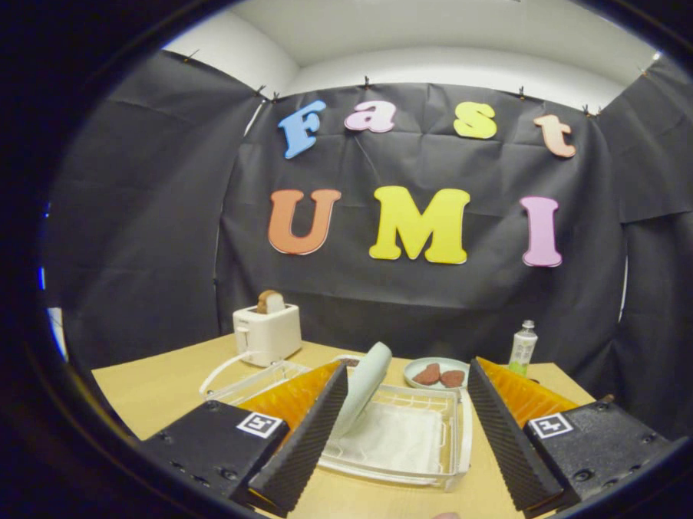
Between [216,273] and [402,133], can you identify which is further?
[216,273]

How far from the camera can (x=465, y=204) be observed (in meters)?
0.836

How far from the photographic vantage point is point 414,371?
0.614 meters

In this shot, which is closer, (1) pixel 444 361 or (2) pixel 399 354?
(1) pixel 444 361

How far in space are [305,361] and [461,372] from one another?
46.1 centimetres

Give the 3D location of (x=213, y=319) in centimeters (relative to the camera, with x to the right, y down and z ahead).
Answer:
(-67.5, 31.4, 105.0)

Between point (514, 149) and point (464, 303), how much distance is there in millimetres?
797

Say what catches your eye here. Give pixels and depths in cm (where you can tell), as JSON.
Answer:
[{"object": "small dish", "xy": [437, 372], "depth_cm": 58.1}, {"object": "small bottle", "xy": [524, 346], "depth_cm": 44.1}, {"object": "pale green plate", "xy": [367, 384]}, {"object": "clear plastic dish rack", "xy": [392, 472]}, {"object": "white toaster", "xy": [266, 332], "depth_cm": 60.9}]

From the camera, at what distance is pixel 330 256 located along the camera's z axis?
0.961m

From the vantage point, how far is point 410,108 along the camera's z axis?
920 mm

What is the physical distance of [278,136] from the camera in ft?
3.555

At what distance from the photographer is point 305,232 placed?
0.997m

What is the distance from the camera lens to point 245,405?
85 mm

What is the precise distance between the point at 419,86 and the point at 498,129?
489mm

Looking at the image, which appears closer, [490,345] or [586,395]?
[586,395]

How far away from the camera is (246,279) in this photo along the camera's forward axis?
1.039m

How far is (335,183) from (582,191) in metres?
1.071

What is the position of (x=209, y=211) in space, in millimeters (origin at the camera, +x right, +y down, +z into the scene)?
(-671, -254, 1024)
